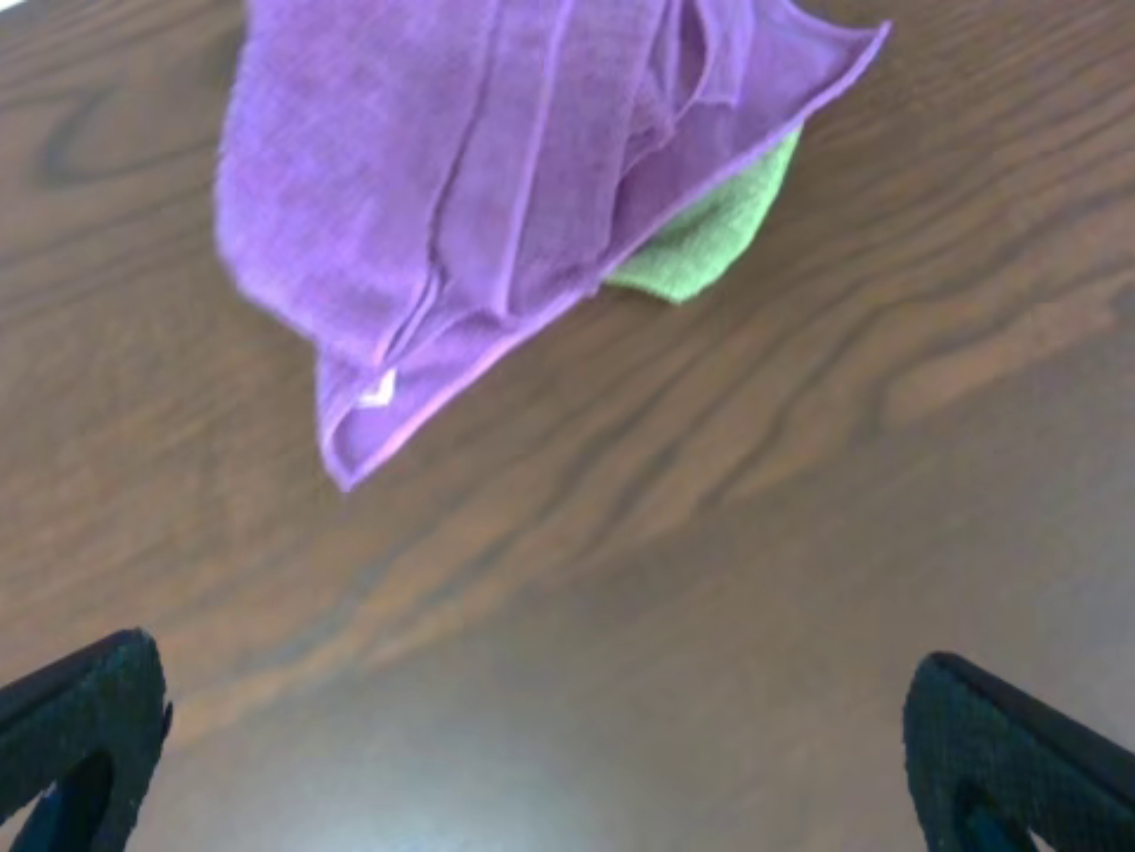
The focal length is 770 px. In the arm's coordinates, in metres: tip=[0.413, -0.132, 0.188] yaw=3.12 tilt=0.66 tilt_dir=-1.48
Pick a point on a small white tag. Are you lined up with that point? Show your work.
Small white tag: at (379, 398)
Going straight down, the gripper lands at: (580, 634)
Offset right in the image: about -0.077 m
Offset up in the image: about 0.089 m
Image right, in the arm's axes = (cos(yaw), sin(yaw)) = (cos(3.12), sin(3.12)) = (-1.000, 0.022)
Image up, in the arm's axes = (-sin(yaw), cos(yaw)) = (-0.022, -1.000)
Move = offset right * image right + offset up * image up = -0.077 * (-1.000, 0.022) + 0.089 * (-0.022, -1.000) = (0.075, -0.091) m
New position = tip + move = (0.413, -0.132) + (0.075, -0.091) = (0.488, -0.223) m
Distance to move = sqrt(0.075^2 + (-0.091)^2) = 0.118 m
Lined up (within 0.02 m)? 0.118 >= 0.02, so no
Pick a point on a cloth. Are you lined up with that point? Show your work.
Cloth: at (705, 237)
Going straight down, the gripper lands at: (580, 634)
Offset right in the image: about 0.052 m
Offset up in the image: about 0.150 m
Image right, in the arm's axes = (cos(yaw), sin(yaw)) = (cos(3.12), sin(3.12)) = (-1.000, 0.022)
Image up, in the arm's axes = (-sin(yaw), cos(yaw)) = (-0.022, -1.000)
Move = offset right * image right + offset up * image up = 0.052 * (-1.000, 0.022) + 0.150 * (-0.022, -1.000) = (-0.055, -0.149) m
New position = tip + move = (0.413, -0.132) + (-0.055, -0.149) = (0.358, -0.281) m
Distance to move = sqrt((-0.055)^2 + (-0.149)^2) = 0.159 m
Lined up (within 0.02 m)? 0.159 >= 0.02, so no
